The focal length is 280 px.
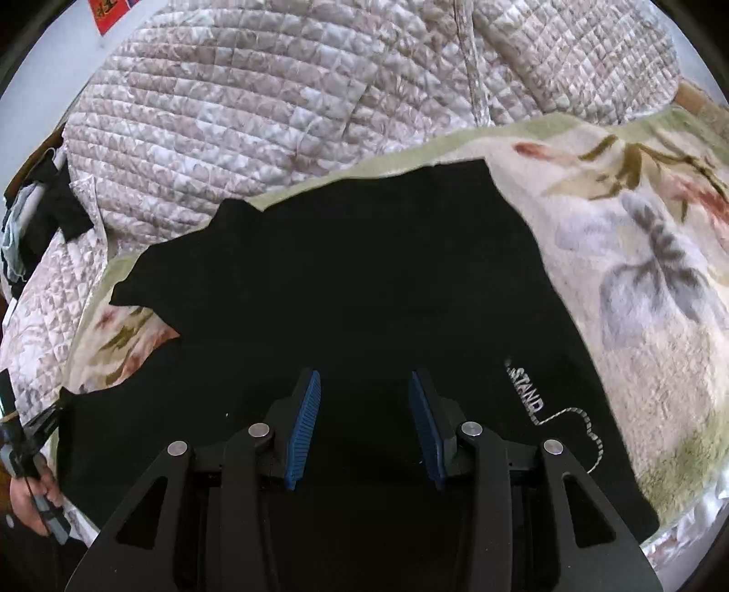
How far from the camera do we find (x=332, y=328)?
187 mm

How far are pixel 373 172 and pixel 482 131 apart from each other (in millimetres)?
160

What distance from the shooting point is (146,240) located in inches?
17.64

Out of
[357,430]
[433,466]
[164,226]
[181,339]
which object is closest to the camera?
[433,466]

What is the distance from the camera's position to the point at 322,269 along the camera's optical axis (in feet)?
0.742

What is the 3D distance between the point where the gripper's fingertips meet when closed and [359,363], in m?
0.035

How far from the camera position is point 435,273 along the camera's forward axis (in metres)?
0.186

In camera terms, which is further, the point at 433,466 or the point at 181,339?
the point at 181,339

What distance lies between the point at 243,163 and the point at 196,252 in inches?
7.06

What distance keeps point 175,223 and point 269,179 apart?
212mm

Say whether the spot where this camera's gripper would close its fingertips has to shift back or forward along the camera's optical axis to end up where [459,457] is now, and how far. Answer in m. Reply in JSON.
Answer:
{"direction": "back", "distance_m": 0.059}

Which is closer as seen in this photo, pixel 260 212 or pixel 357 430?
pixel 357 430

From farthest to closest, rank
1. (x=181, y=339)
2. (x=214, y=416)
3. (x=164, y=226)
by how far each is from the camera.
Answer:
(x=164, y=226), (x=181, y=339), (x=214, y=416)

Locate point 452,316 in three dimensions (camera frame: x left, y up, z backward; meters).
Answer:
(-0.054, -0.007, -0.162)

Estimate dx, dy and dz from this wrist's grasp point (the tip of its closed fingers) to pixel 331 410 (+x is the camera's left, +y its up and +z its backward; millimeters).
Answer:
(19, -24, -22)

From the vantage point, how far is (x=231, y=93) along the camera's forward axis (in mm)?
308

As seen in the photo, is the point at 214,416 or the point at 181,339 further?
the point at 181,339

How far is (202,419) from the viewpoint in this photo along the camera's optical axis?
0.550 feet

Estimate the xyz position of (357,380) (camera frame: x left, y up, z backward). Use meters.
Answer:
(0.003, -0.043, -0.158)

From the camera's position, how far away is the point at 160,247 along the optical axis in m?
0.400

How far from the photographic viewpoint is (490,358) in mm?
138

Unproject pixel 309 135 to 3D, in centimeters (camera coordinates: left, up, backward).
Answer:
(7.9, 25.0, -35.2)

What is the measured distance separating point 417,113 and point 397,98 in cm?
4.1

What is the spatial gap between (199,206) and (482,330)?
0.483 metres

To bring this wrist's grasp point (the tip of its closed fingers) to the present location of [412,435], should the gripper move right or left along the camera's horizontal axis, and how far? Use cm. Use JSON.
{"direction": "right", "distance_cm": 2.4}

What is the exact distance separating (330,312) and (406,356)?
6.7 centimetres

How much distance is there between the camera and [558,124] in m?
0.265
